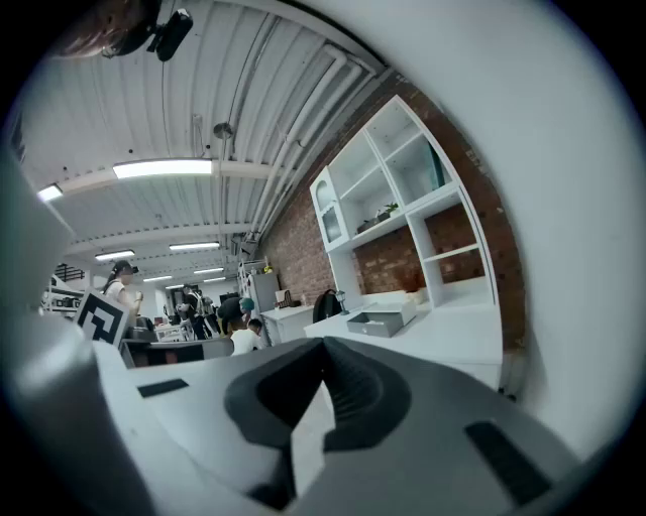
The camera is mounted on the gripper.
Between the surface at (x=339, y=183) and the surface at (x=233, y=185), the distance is 2.07 metres.
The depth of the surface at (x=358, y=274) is 1.40 metres.
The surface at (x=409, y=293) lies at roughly 0.83 metres from the camera.
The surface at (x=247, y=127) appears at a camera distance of 1.34 metres.
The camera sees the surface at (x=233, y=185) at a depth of 2.21 metres.
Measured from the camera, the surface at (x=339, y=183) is 1.12 metres away.
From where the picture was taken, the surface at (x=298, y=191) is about 2.18 metres away.
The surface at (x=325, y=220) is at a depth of 1.22 metres.
